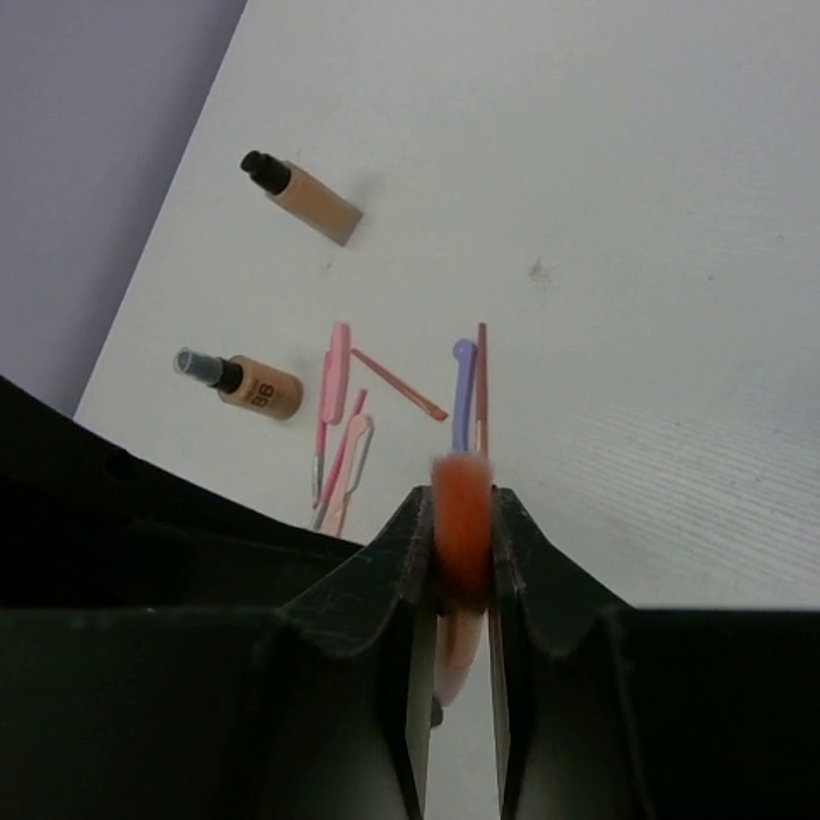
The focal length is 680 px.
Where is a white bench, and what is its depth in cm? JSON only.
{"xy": [742, 257], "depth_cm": 35.9}
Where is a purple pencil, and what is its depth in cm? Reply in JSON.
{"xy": [463, 385], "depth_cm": 43.2}
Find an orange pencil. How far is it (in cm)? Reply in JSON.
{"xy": [463, 521], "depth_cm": 10.8}
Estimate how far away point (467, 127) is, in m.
0.49
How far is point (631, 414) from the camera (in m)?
0.37
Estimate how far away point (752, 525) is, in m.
0.32
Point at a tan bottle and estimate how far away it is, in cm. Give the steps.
Location: (306, 200)
Edge pixels: (245, 157), (353, 229)
Size in pixels = √((353 - 245)² + (229 - 157)²) = 130 px
Actual size ≈ 9.6 cm
Depth = focal length × actual size / size in pixels = 680 × 9.6 / 130 = 50.2 cm
